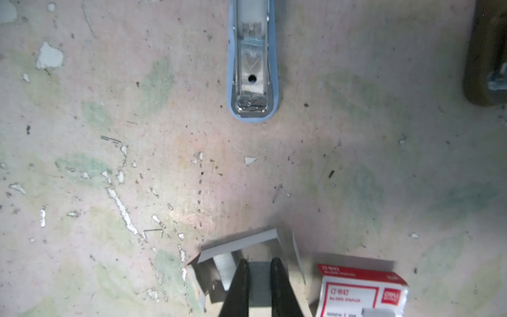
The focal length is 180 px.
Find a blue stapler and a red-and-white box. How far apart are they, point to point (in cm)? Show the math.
Blue stapler: at (252, 71), depth ≈ 9.7 cm
Red-and-white box: at (362, 288), depth ≈ 10.5 cm
Gap across the image ≈ 13.1 cm
Depth gap = 10.5 - 9.7 = 0.8 cm
Distance = √(gap across the image² + depth gap²) = √(13.1² + 0.8²) = 13.1 cm
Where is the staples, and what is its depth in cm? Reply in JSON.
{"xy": [224, 265], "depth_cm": 10.9}
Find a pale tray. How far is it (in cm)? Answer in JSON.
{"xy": [241, 243], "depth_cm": 11.1}
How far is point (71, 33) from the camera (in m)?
0.101
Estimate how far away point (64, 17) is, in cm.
10.0
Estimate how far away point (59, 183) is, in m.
0.113
